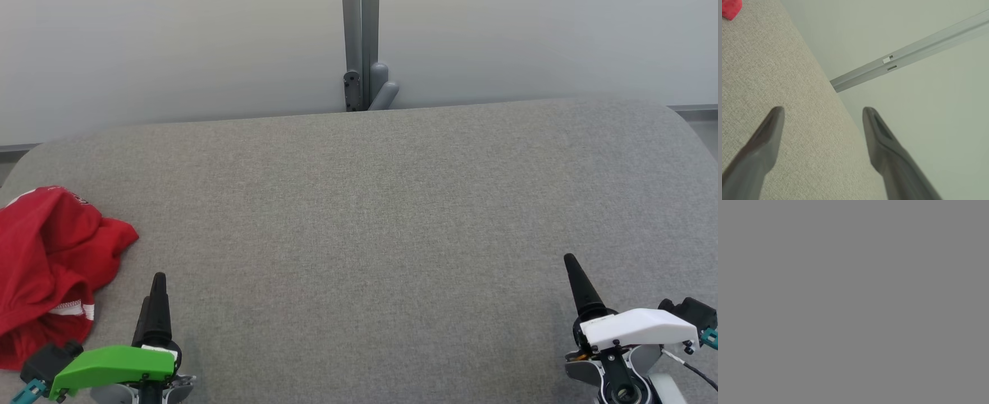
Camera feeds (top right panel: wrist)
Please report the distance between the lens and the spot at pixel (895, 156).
About 3.1 in.
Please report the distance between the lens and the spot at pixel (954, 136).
About 36.3 in.
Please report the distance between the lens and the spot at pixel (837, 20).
About 26.1 in.
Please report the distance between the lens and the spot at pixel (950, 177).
About 41.4 in.
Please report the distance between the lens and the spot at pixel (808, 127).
About 10.8 in.
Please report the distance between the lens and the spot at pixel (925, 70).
About 30.3 in.
